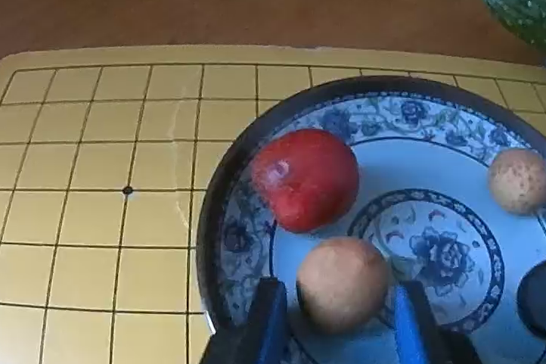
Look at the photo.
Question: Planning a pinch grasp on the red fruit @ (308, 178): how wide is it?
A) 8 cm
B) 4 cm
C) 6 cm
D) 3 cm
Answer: D

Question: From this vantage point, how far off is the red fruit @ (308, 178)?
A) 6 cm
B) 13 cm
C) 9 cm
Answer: B

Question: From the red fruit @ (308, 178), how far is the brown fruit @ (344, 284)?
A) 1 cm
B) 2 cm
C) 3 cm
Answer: C

